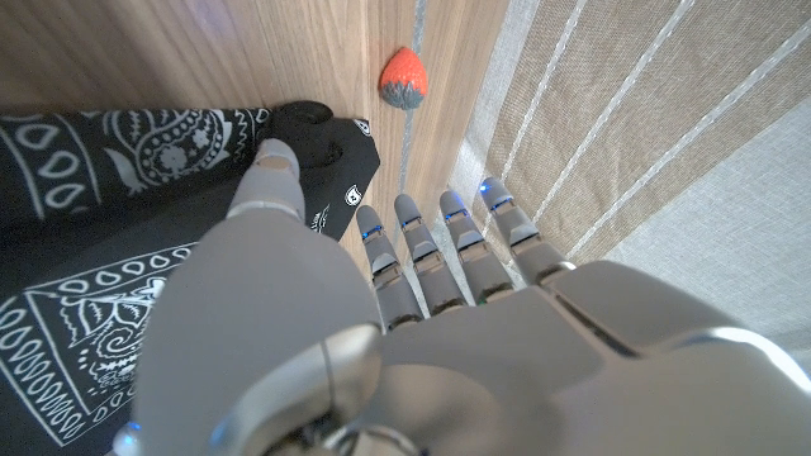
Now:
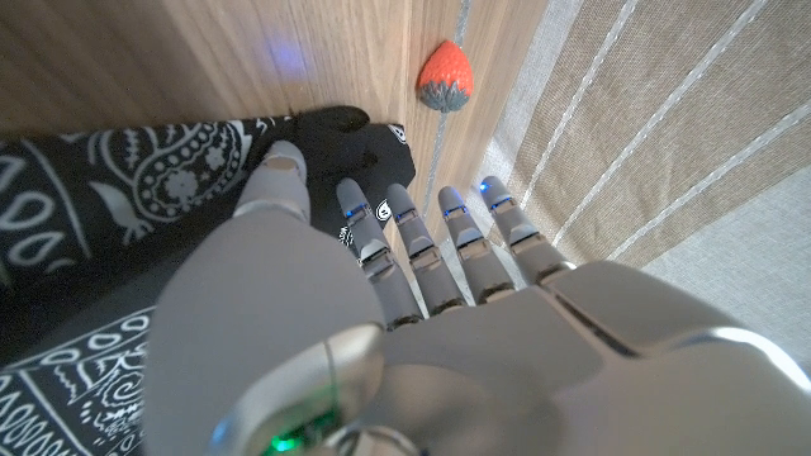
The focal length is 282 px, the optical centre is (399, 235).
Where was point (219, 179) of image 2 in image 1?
[204, 156]
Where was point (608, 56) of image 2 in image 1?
[559, 64]
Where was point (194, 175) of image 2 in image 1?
[183, 151]
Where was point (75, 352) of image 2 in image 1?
[85, 284]
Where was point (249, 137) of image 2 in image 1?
[229, 123]
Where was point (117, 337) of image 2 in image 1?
[118, 277]
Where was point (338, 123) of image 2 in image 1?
[308, 117]
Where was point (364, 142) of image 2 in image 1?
[331, 134]
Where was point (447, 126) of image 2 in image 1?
[414, 125]
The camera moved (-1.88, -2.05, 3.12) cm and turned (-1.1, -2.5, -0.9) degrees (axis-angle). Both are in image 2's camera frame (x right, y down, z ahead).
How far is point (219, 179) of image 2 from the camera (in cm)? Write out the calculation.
Match in image 1: (204, 156)
Lens distortion: small
Corrected for the turn = (204, 156) rotated by (1.1, 2.5, 0.9) degrees = (222, 150)
Parallax in y = 150 - 179 = -29 px
Pixels from centre = 150 - 235 = -85 px
Depth = (focal length * move down - pixels from centre * move ahead) / parallax = (282 * (-2.05) - (-85) * 3.12) / (-29) = (-578.1 - (-265.2)) / (-29) = -312.9 / (-29) = 10.8 cm
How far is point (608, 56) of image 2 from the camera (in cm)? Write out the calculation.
Match in image 1: (559, 64)
Lens distortion: small, but non-square pixels can throw off triangulation
Depth: about 38.8 cm
